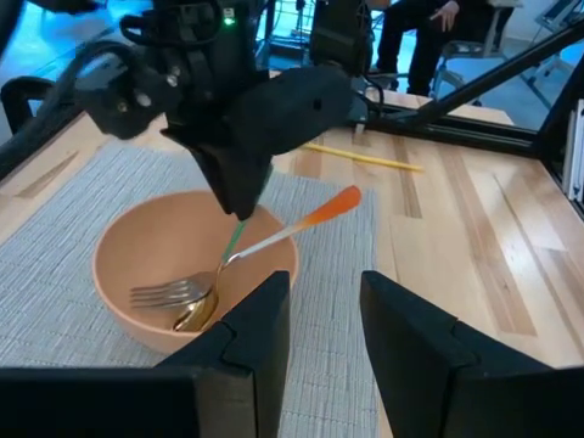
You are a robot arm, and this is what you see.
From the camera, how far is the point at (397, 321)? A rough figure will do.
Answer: From the lens, the point at (397, 321) is about 0.08 m away.
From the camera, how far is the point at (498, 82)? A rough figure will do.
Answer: From the lens, the point at (498, 82) is about 0.58 m away.
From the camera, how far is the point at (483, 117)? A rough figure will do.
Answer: From the lens, the point at (483, 117) is about 0.74 m away.
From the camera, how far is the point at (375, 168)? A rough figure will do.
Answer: From the lens, the point at (375, 168) is about 0.56 m away.
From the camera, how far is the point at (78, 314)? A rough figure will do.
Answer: From the lens, the point at (78, 314) is about 0.32 m away.
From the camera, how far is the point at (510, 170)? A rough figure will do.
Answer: From the lens, the point at (510, 170) is about 0.61 m away.
